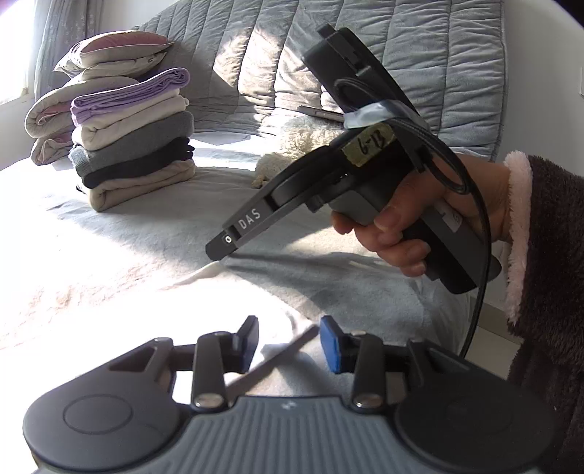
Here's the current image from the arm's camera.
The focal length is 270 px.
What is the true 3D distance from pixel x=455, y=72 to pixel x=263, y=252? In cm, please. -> roughly 52 centimetres
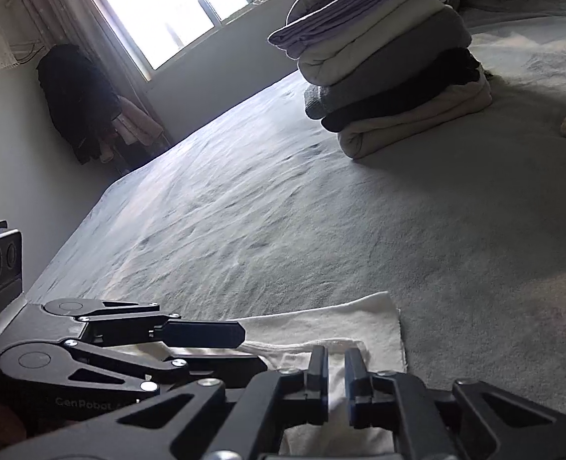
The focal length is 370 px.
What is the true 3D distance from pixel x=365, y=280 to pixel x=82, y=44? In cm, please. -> roughly 312 centimetres
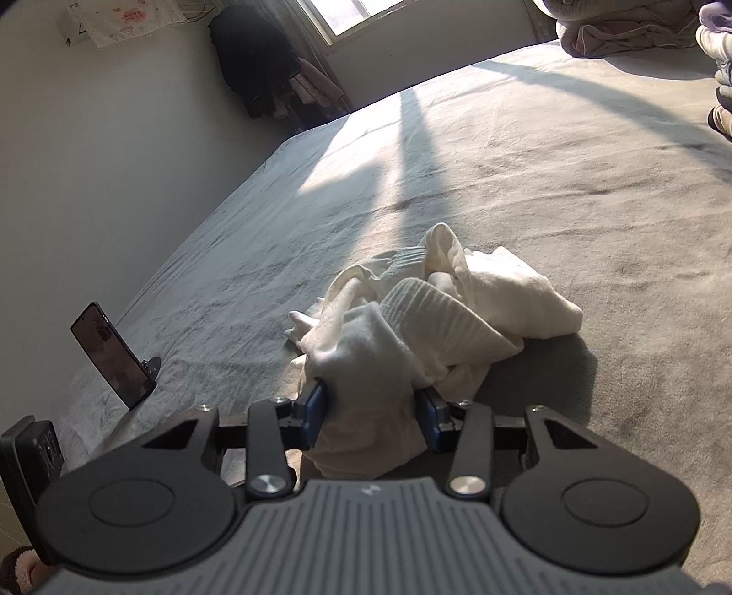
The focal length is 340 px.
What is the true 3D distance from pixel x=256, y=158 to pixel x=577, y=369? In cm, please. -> roughly 254 centimetres
